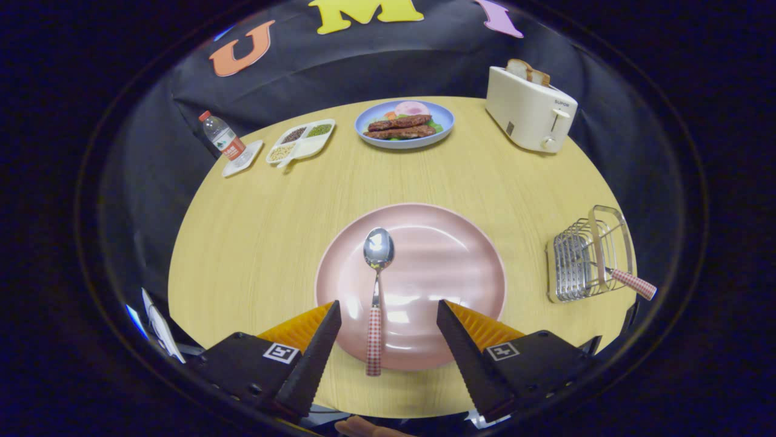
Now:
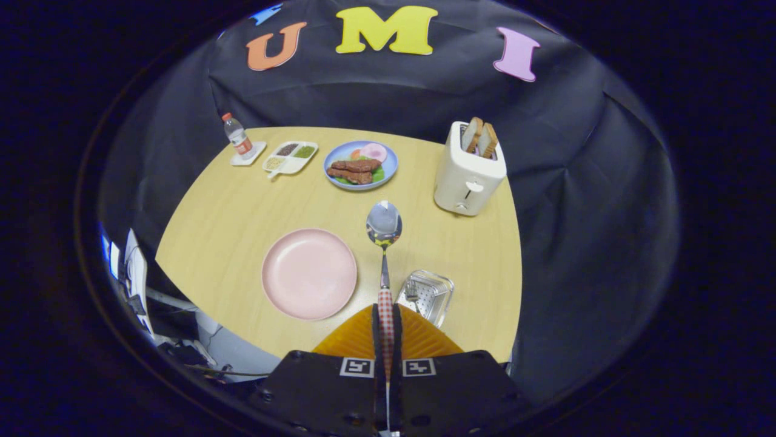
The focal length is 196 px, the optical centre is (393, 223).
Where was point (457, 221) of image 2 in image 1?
[546, 161]
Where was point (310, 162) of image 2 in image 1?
[333, 136]
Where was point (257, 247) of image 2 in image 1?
[294, 266]
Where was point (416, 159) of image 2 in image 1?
[462, 111]
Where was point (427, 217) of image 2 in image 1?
[518, 162]
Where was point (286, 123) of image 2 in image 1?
[279, 119]
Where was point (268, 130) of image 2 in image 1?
[260, 131]
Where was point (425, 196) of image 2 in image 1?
[500, 141]
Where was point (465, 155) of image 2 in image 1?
[535, 84]
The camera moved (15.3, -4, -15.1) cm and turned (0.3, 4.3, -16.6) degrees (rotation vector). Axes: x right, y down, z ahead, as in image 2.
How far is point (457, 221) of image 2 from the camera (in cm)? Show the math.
In image 1: (546, 161)
Lens distortion: too large to triangulate
Estimated depth ≈ 45.3 cm
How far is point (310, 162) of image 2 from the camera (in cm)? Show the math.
In image 1: (333, 136)
Lens distortion: too large to triangulate
Estimated depth ≈ 52.6 cm
